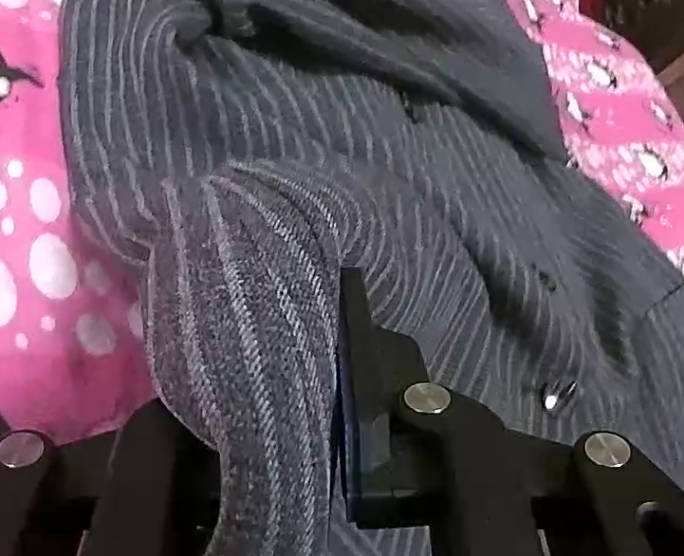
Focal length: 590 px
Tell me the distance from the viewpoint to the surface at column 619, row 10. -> 101.4 centimeters
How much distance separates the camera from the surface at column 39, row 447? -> 7.5 centimeters
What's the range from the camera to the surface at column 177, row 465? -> 7.7 centimeters
